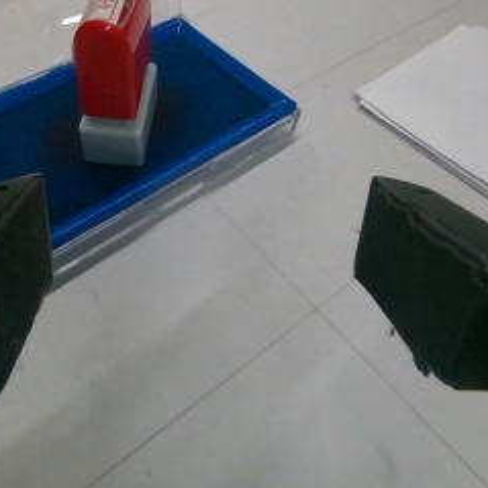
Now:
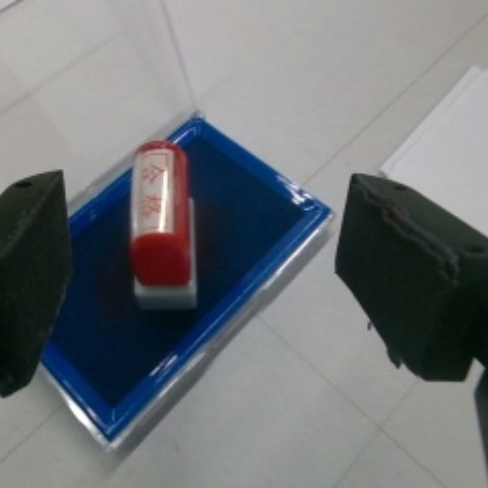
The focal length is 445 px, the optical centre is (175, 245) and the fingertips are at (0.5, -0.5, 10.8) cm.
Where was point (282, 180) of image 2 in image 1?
[254, 78]
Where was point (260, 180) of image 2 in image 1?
[231, 75]
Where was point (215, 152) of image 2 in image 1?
[192, 49]
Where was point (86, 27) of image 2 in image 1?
out of view
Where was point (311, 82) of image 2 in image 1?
[301, 20]
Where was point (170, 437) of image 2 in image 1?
[91, 288]
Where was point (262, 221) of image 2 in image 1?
[227, 106]
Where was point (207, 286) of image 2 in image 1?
[157, 150]
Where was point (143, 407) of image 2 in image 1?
[62, 245]
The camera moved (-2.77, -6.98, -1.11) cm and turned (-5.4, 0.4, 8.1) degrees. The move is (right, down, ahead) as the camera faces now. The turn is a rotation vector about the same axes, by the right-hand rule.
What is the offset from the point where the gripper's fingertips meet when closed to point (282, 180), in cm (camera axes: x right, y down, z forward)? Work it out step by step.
Same point in image 1: (254, 78)
Lens distortion: small
With the camera's turn undone = (254, 78) rotated by (5.4, -0.4, -8.1) degrees = (226, 19)
Parallax in y = 19 - 180 = -161 px
Pixels from centre = 19 - 245 = -226 px
Depth = (focal length × move down - pixels from centre × move ahead) / parallax = (445 × (-6.98) - (-226) × (-1.11)) / (-161) = (-3106.1 - 250.86) / (-161) = -3356.96 / (-161) = 20.9 cm
Right of the camera = (x - centre x) × depth / focal length = (282 - 175) × 20.9 / 445 = 5.0 cm
Down from the camera = (y - centre y) × depth / focal length = (180 - 245) × 20.9 / 445 = -3.1 cm
From the fingertips = (right, down, depth) - fingertips = (5.0, -3.1, 20.9) - (0.5, -0.5, 10.8) = (4.5, -2.6, 10.1) cm
Between the fingers? no
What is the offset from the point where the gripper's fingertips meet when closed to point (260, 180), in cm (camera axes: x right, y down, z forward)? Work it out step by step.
Same point in image 1: (231, 75)
Lens distortion: small
With the camera's turn undone = (231, 75) rotated by (5.4, -0.4, -8.1) degrees = (202, 19)
Parallax in y = 19 - 180 = -161 px
Pixels from centre = 19 - 245 = -226 px
Depth = (focal length × move down - pixels from centre × move ahead) / parallax = (445 × (-6.98) - (-226) × (-1.11)) / (-161) = (-3106.1 - 250.86) / (-161) = -3356.96 / (-161) = 20.9 cm
Right of the camera = (x - centre x) × depth / focal length = (260 - 175) × 20.9 / 445 = 4.0 cm
Down from the camera = (y - centre y) × depth / focal length = (180 - 245) × 20.9 / 445 = -3.1 cm
From the fingertips = (right, down, depth) - fingertips = (4.0, -3.1, 20.9) - (0.5, -0.5, 10.8) = (3.5, -2.6, 10.1) cm
Between the fingers? no
